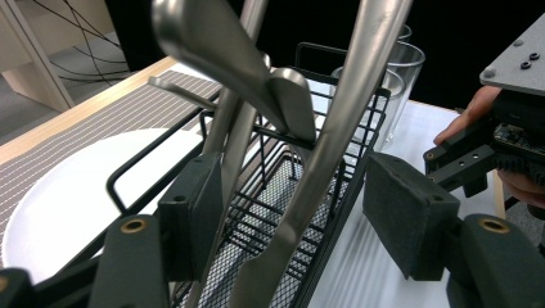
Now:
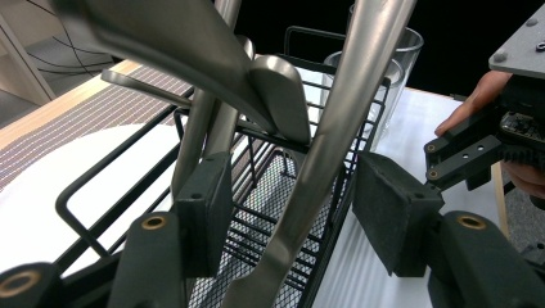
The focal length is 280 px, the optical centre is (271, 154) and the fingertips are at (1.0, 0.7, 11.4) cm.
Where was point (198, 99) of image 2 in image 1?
[223, 102]
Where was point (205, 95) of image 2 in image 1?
[229, 99]
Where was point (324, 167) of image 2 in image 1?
[327, 160]
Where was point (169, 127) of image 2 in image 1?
[185, 132]
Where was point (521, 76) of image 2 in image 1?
[508, 90]
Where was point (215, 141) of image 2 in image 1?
[235, 139]
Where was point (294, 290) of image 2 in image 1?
[294, 280]
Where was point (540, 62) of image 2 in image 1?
[524, 78]
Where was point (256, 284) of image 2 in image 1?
[265, 263]
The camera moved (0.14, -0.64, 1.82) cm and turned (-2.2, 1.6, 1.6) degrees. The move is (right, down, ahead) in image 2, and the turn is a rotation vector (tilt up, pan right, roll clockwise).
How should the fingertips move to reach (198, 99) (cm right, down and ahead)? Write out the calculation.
Same point in image 1: (223, 102)
Lens distortion: small
With the camera's turn undone = (223, 102) rotated by (2.2, -1.6, -1.6) degrees = (213, 92)
Disparity in x = 213 - 198 = 15 px
Pixels from centre = 213 - 271 = -58 px
Depth = (focal length * move right - pixels from centre * move ahead) / disparity = (280 * 0.14 - (-58) * 1.82) / 15 = (39.2 - (-105.56)) / 15 = 144.76 / 15 = 9.7 cm
Right of the camera = (x - centre x) * depth / focal length = (198 - 271) * 9.7 / 280 = -2.5 cm
Down from the camera = (y - centre y) * depth / focal length = (99 - 154) * 9.7 / 280 = -1.9 cm
From the fingertips = (right, down, depth) - fingertips = (-2.5, -1.9, 9.7) - (1.0, 0.7, 11.4) = (-3.5, -2.6, -1.7) cm
Between the fingers? no
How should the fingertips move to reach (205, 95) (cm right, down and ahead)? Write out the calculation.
Same point in image 1: (229, 99)
Lens distortion: small
With the camera's turn undone = (229, 99) rotated by (2.2, -1.6, -1.6) degrees = (219, 89)
Disparity in x = 219 - 205 = 14 px
Pixels from centre = 219 - 271 = -52 px
Depth = (focal length * move right - pixels from centre * move ahead) / disparity = (280 * 0.14 - (-52) * 1.82) / 14 = (39.2 - (-94.64)) / 14 = 133.84 / 14 = 9.6 cm
Right of the camera = (x - centre x) * depth / focal length = (205 - 271) * 9.6 / 280 = -2.3 cm
Down from the camera = (y - centre y) * depth / focal length = (95 - 154) * 9.6 / 280 = -2.0 cm
From the fingertips = (right, down, depth) - fingertips = (-2.3, -2.0, 9.6) - (1.0, 0.7, 11.4) = (-3.3, -2.7, -1.8) cm
Between the fingers? no
